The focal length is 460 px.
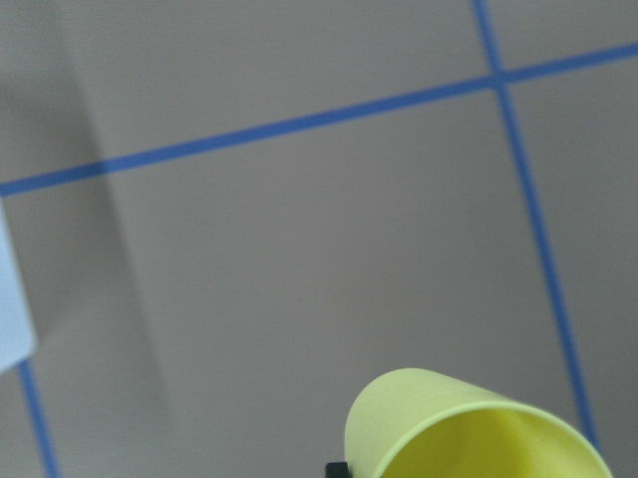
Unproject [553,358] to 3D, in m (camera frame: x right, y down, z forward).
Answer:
(0.180, 0.089, 0.355)

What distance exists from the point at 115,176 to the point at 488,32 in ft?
0.997

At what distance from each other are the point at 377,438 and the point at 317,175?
221mm

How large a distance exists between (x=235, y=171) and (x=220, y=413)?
0.596 ft

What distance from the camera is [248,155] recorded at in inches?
13.72

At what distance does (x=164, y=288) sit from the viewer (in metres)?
0.346

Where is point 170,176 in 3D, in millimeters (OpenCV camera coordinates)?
(-111, -49, 347)

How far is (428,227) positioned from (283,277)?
116 millimetres

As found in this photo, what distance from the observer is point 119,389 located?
0.345 meters

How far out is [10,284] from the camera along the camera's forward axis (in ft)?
1.067

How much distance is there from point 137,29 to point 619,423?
1.558 ft

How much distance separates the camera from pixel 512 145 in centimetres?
35.5

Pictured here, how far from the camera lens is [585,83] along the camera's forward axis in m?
0.357

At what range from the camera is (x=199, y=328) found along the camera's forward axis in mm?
347

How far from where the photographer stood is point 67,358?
34.4cm

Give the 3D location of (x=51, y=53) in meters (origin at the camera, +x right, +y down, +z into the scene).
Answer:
(-0.200, -0.141, 0.344)

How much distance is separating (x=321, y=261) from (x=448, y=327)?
109 mm

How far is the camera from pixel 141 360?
13.59 inches
